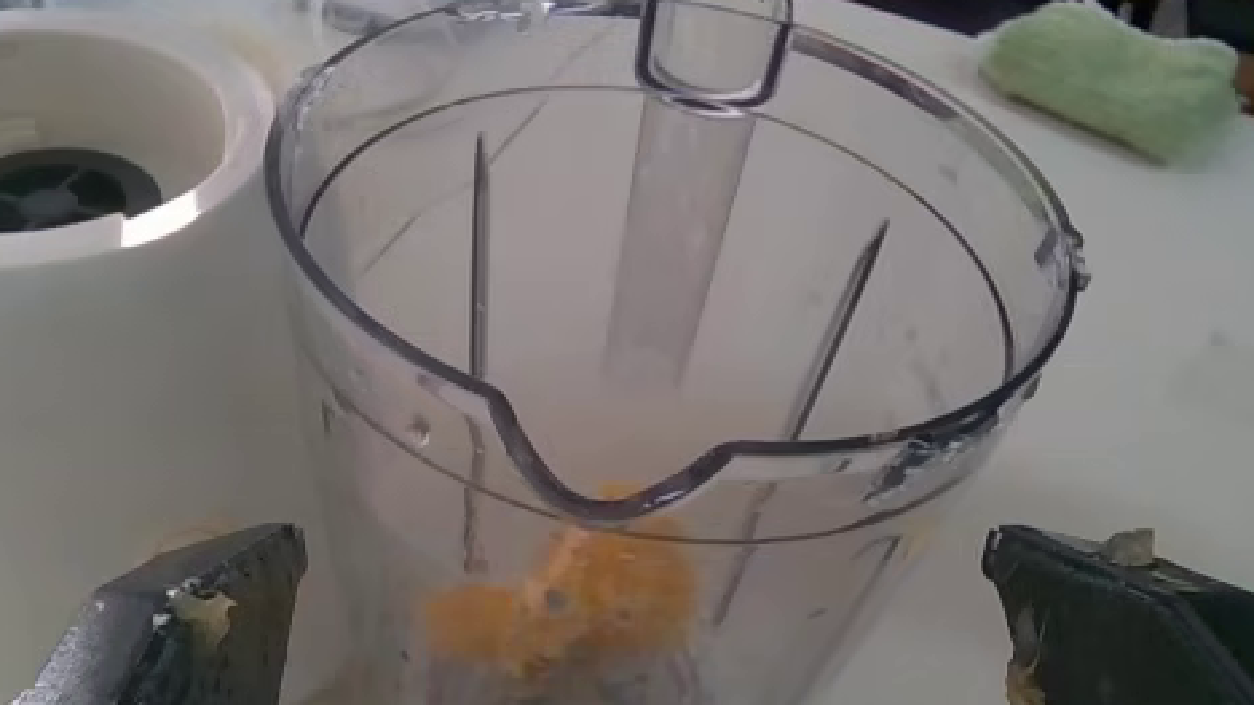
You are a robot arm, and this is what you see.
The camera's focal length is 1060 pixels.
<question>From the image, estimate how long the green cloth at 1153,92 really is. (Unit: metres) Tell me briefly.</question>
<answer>close to 0.137 metres</answer>
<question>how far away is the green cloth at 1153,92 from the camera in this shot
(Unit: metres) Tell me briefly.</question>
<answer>About 0.564 metres.</answer>
